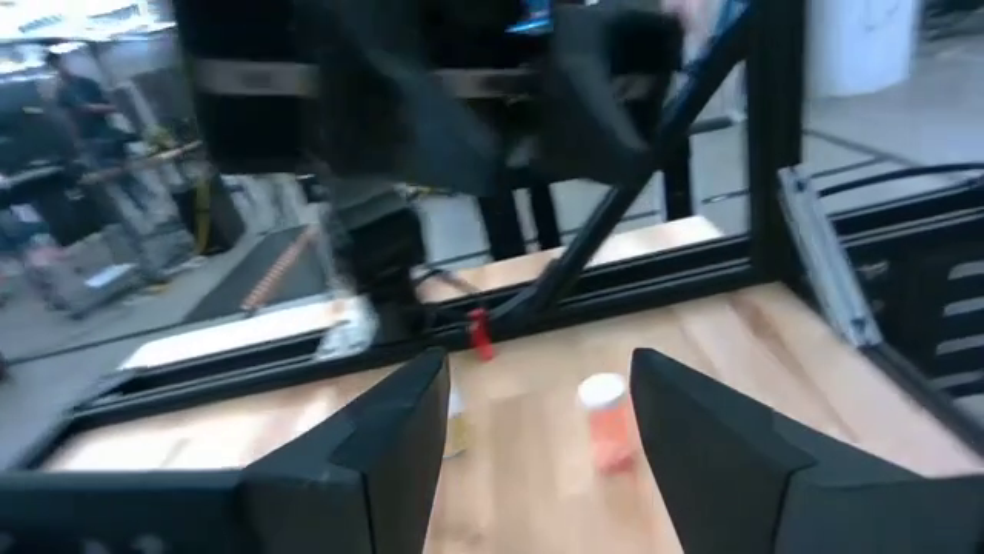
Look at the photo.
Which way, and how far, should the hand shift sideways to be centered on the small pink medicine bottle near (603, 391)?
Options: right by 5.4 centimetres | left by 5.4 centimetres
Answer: right by 5.4 centimetres
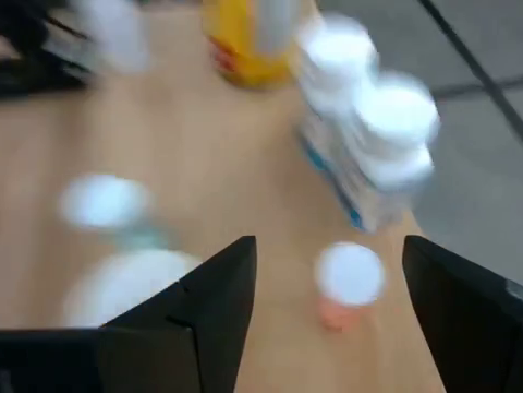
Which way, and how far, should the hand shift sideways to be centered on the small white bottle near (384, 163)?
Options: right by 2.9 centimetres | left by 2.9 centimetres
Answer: right by 2.9 centimetres
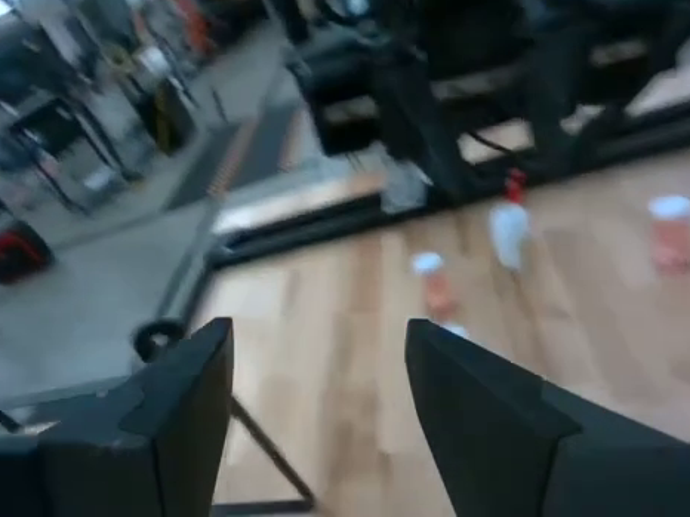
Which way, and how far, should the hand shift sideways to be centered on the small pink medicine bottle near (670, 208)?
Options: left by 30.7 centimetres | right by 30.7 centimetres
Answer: right by 30.7 centimetres
